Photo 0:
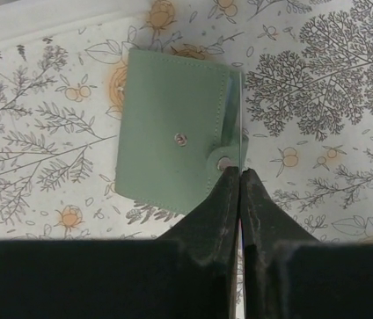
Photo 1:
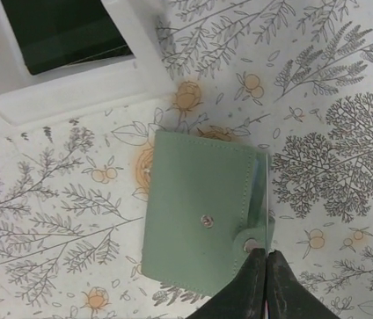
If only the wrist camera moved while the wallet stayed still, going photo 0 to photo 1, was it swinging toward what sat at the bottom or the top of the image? The top.
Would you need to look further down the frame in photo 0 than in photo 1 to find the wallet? No.
